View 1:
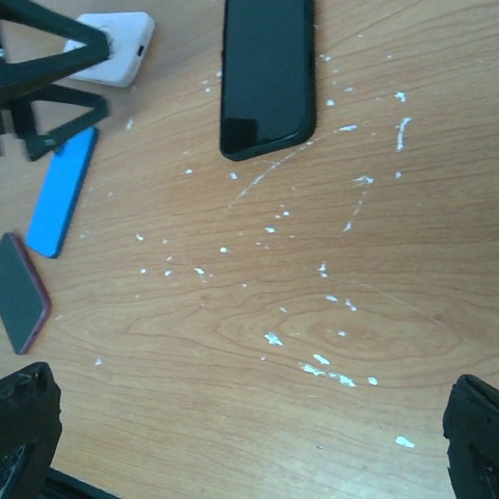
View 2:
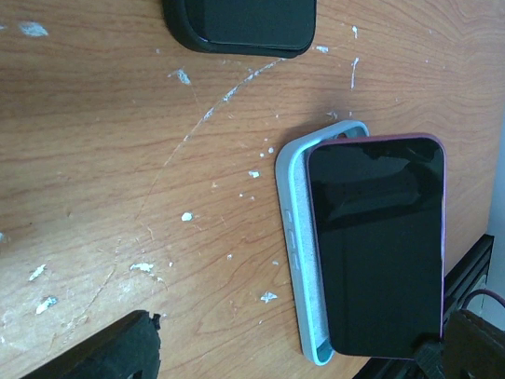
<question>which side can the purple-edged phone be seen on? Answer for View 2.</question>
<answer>right</answer>
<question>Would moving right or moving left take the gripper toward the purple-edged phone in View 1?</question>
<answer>left</answer>
